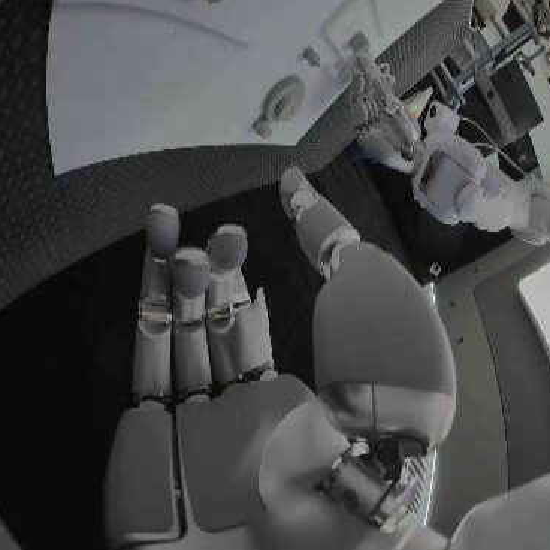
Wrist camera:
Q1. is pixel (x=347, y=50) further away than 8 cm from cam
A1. Yep.

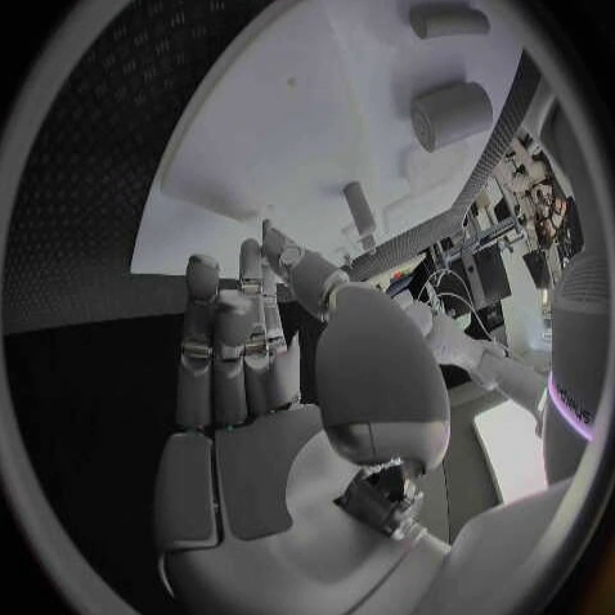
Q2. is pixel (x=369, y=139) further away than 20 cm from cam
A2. Nope.

